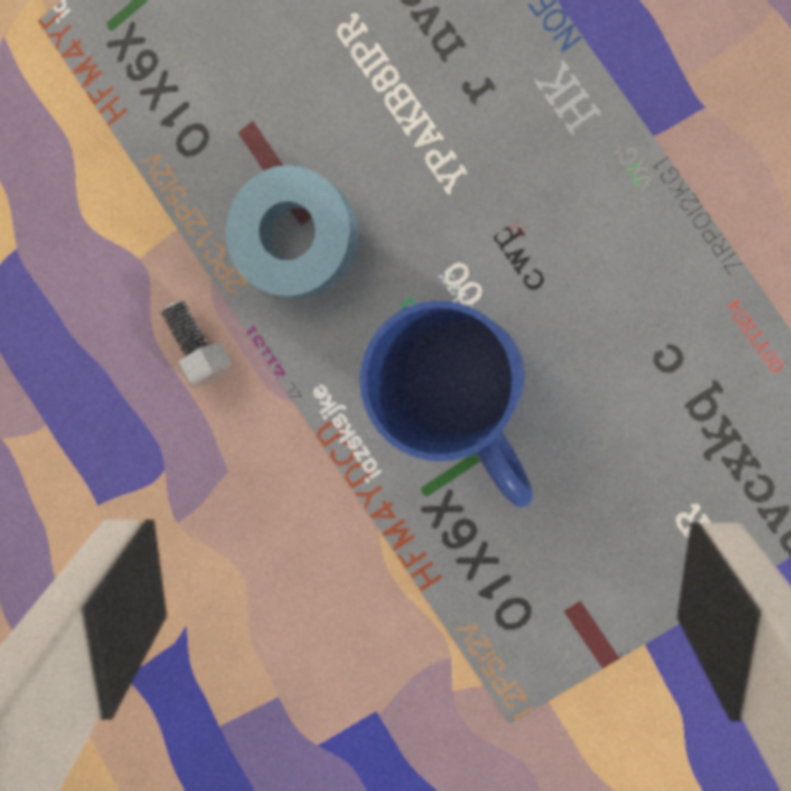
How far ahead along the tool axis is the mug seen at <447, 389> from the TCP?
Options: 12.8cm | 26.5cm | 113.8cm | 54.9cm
26.5cm
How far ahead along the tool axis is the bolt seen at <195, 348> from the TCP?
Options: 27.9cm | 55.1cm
27.9cm
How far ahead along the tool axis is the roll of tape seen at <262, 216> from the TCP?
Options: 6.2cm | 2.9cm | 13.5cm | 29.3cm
29.3cm
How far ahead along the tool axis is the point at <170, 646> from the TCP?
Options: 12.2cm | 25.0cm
25.0cm
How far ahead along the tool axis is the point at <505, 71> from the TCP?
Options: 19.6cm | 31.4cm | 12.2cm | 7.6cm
31.4cm
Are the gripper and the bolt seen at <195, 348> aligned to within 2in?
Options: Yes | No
No
